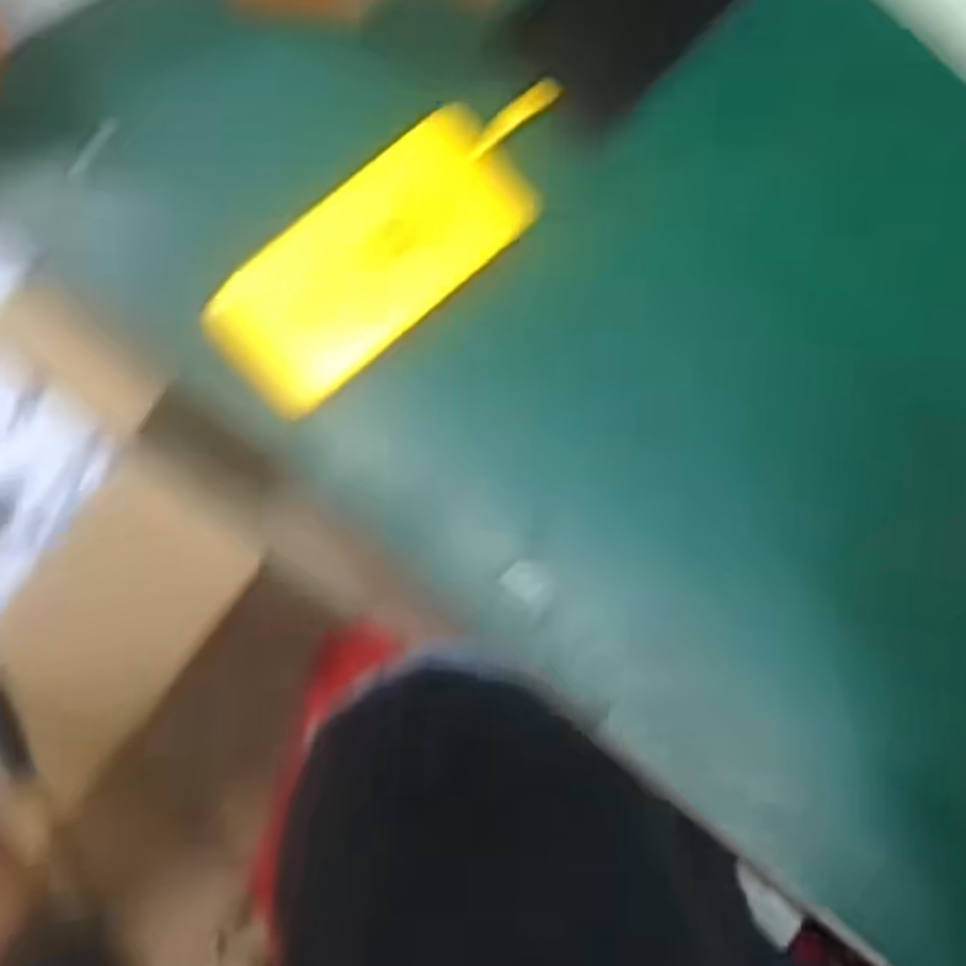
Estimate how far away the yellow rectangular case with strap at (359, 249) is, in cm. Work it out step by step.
Opposite edges: (231, 365), (558, 89)
Actual size ≈ 20.3 cm
Size in the image = √((558 - 231)² + (365 - 89)²) = 428 px
Focal length ≈ 960 px
Distance = focal length · actual size / size in the image = 960 · 20.3 / 428 = 45.5 cm
